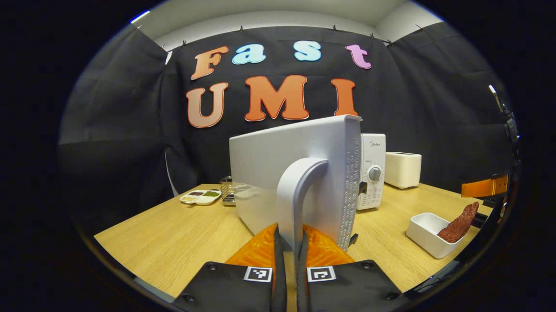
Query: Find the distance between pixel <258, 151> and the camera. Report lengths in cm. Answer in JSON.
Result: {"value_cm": 22.1}
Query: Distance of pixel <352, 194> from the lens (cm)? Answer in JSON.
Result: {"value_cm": 11.4}
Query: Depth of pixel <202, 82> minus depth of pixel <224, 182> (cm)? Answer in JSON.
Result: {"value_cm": 28.8}
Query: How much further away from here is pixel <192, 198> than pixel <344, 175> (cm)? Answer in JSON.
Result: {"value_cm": 43.2}
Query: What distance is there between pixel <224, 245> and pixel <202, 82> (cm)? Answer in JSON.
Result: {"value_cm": 105.1}
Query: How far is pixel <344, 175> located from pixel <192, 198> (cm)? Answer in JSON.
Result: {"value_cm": 61.7}
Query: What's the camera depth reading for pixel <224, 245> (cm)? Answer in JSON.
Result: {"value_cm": 26.7}
